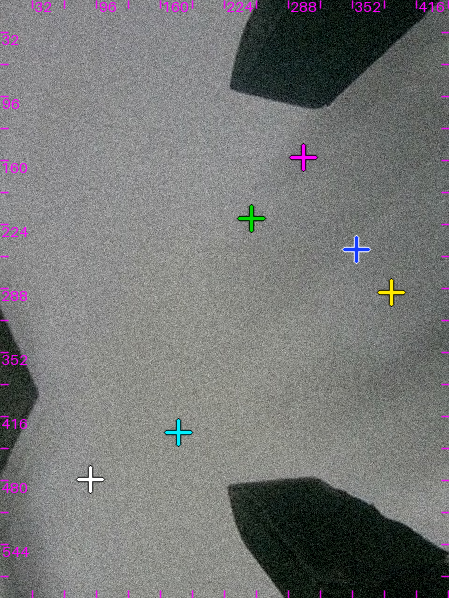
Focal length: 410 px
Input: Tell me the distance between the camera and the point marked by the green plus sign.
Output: 17.4 cm
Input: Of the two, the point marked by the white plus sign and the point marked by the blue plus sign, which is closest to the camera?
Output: the point marked by the blue plus sign
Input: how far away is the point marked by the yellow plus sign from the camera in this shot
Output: 13.7 cm
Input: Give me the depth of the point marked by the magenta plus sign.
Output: 15.7 cm
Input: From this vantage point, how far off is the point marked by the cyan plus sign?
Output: 20.8 cm
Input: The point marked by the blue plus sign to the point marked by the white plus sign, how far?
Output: 23.2 cm
